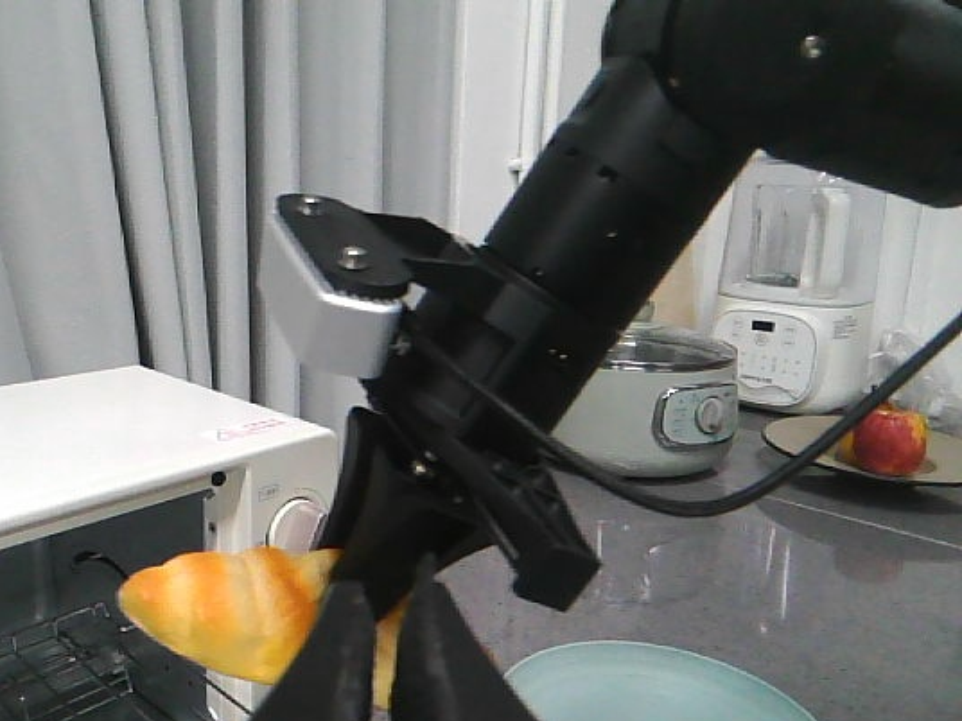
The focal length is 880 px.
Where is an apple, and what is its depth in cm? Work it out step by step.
Pixel: (883, 443)
Endpoints: (875, 473), (893, 407)
Size in pixels = sqrt((893 - 875)^2 + (473 - 407)^2) = 68 px
Real size ≈ 7.7 cm
Depth = focal length * real size / size in pixels = 880 * 7.7 / 68 = 99.6 cm
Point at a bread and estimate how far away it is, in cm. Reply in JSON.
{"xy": [237, 614], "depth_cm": 30.2}
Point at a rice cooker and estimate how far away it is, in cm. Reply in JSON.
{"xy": [657, 411], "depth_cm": 95.9}
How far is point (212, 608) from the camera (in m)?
0.302
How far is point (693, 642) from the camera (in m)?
0.645
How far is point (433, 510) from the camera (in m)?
0.289
